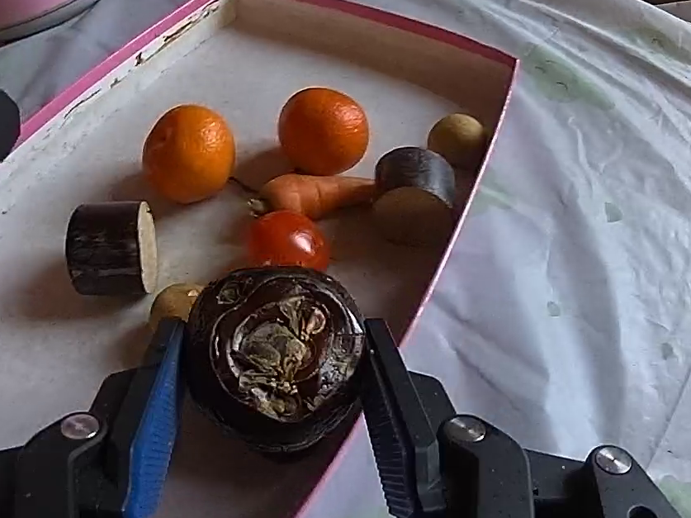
<question>Which statement about distance from the camera is false: the red tomato near x=285, y=237 is nearer or the dark brown round fruit near x=276, y=337 is nearer?</question>
<answer>the red tomato is nearer</answer>
<question>Would the lens need a shorter focus distance for the red tomato near x=285, y=237 than for the dark brown round fruit near x=276, y=337?</question>
<answer>no</answer>
